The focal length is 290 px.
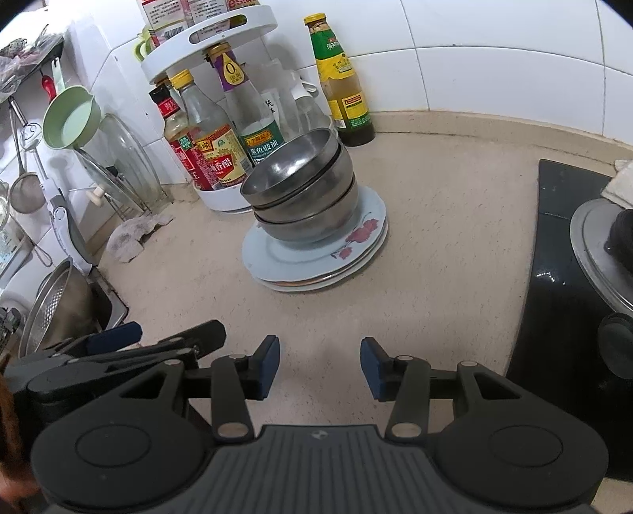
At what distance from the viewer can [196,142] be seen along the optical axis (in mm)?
394

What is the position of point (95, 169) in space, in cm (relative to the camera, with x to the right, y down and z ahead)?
(-49.4, -22.9, 47.6)

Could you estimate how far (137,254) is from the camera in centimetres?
54.7

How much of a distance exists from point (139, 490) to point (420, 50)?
1.868 feet

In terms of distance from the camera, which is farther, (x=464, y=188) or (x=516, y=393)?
(x=464, y=188)

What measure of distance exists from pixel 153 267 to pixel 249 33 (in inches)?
17.35

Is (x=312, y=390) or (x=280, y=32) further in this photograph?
(x=280, y=32)

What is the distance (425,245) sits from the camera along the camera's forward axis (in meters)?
0.308

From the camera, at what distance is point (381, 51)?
1.338 feet

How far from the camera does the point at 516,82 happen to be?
1.029ft

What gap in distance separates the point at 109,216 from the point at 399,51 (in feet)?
2.757

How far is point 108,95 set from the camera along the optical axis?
1.465ft

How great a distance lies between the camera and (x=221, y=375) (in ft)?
0.264

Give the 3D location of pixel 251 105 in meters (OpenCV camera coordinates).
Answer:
(-0.103, -0.249, 0.377)

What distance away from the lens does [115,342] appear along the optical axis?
0.194m

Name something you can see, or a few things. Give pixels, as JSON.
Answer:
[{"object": "metal colander", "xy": [55, 305]}]

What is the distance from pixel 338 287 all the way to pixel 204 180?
32.3cm

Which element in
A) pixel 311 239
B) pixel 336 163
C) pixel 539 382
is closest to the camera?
pixel 539 382
